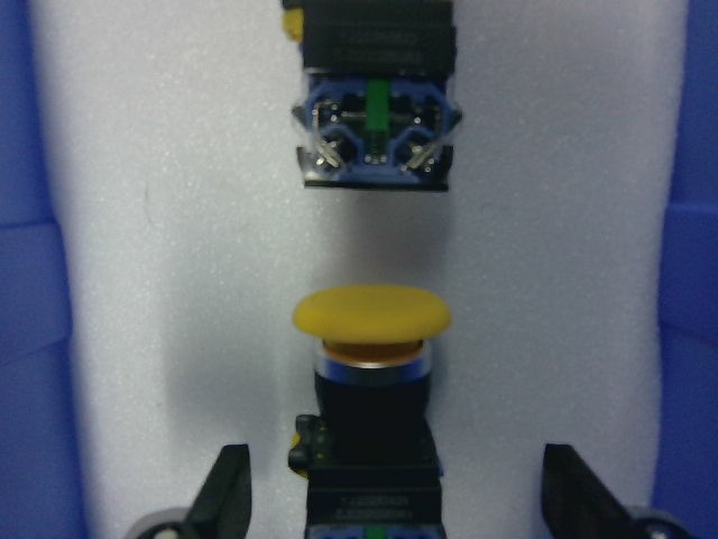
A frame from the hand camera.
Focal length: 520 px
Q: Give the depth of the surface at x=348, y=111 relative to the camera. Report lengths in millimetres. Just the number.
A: 114
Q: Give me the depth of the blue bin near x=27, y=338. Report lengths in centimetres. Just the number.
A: 13
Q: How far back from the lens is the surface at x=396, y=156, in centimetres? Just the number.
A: 12
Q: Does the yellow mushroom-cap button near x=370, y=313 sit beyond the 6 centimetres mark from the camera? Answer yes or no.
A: yes
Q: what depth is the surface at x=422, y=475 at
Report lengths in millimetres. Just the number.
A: 124
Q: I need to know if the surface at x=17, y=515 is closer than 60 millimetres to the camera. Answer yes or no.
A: no
